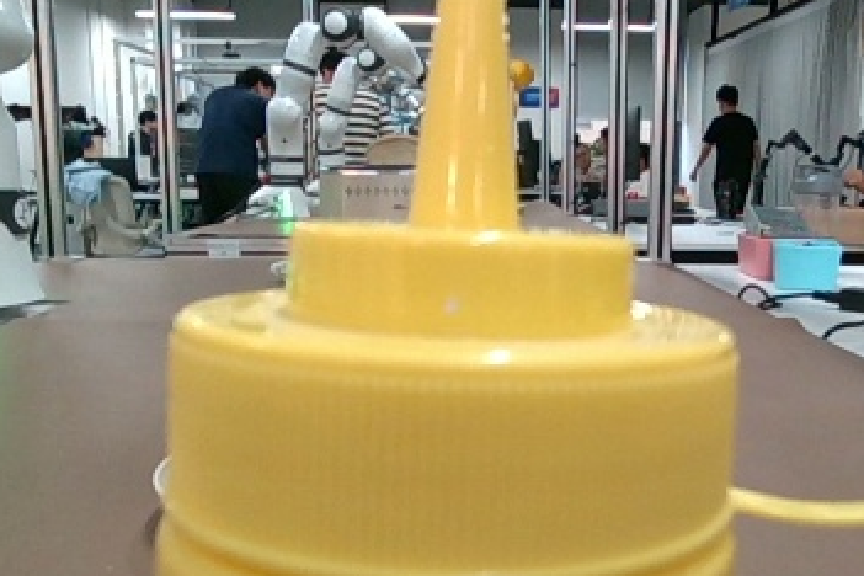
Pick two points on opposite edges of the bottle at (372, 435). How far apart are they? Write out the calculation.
Real size ≈ 5.6 cm
Edge pixels: (169, 430), (732, 444)
Apparent size = √((732 - 169)² + (444 - 430)²) = 563 px
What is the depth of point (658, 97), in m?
1.797
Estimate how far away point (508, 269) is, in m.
0.089
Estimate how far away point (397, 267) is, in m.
0.088
